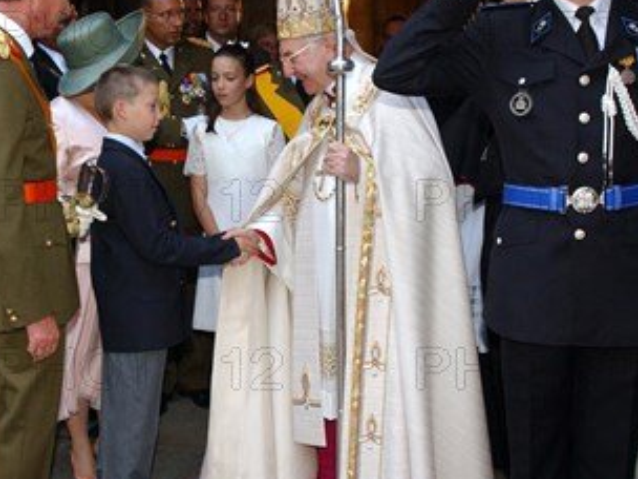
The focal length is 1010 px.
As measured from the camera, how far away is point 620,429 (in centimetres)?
286

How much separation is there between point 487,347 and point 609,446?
2.69 feet

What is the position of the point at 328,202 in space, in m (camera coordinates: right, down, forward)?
(0.03, -0.12, 3.46)

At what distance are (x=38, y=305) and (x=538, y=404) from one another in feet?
4.75

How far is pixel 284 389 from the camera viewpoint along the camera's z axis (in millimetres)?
3531

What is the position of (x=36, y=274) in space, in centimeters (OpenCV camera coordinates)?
(-83, 10, 290)

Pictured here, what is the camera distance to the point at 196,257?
3237mm

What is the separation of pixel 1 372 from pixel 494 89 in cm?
164

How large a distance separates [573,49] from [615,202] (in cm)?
42

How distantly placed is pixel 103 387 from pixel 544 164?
167cm

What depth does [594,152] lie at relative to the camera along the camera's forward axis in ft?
9.03

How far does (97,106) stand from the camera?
3.31 meters

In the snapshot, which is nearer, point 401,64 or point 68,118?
point 401,64

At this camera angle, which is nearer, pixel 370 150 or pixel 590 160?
pixel 590 160

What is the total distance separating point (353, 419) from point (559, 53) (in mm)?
1324

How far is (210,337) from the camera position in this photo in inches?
202

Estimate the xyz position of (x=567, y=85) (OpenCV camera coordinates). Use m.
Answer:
(0.65, -0.41, 2.77)

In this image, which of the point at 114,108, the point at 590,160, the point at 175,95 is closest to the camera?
the point at 590,160

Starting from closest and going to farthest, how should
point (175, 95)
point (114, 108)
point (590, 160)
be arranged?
point (590, 160) → point (114, 108) → point (175, 95)

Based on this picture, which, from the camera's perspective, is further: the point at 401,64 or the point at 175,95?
the point at 175,95

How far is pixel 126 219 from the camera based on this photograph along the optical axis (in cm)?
323

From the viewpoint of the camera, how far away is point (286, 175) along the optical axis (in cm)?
352

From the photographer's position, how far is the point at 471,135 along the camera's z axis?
346 centimetres
